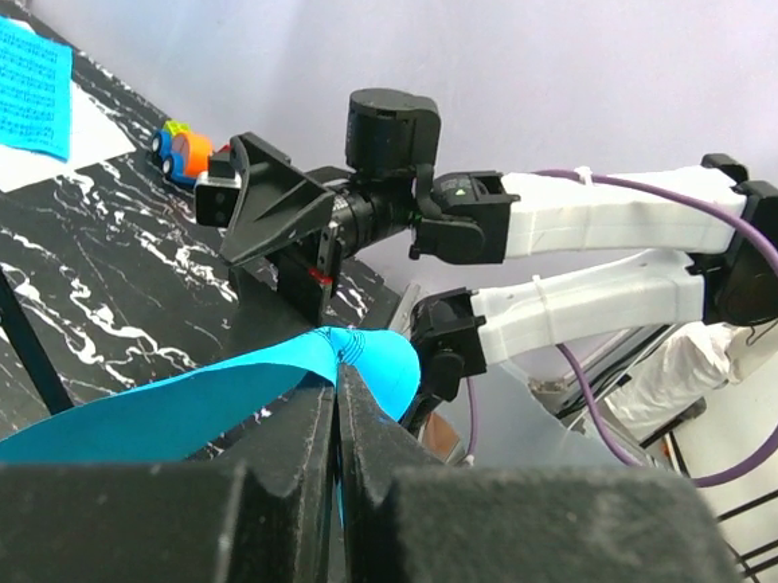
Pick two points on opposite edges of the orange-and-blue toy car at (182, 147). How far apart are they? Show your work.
Actual size ≈ 6.4 cm
Endpoints: (165, 175), (192, 132)
Size in the image = √((192 - 165)² + (175 - 132)²) = 51 px
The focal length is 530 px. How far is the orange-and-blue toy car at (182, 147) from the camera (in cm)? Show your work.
Distance from the camera = focal length × actual size / size in the image = 530 × 6.4 / 51 = 66.5 cm
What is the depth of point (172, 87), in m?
0.80
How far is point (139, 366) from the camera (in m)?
0.44
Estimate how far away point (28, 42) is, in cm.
70.3
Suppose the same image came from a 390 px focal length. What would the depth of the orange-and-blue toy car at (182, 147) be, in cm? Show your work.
Distance from the camera = focal length × actual size / size in the image = 390 × 6.4 / 51 = 48.9 cm
